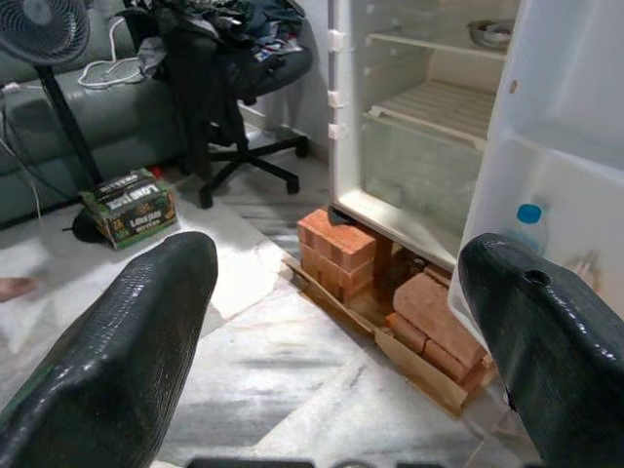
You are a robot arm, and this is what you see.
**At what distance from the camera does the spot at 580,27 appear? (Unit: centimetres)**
41 centimetres

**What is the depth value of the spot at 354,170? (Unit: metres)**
0.99 metres

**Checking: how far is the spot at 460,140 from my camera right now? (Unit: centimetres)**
77 centimetres

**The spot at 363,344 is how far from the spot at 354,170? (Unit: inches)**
17 inches

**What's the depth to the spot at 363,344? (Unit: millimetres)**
944 millimetres

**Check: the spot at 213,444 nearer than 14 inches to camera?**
no

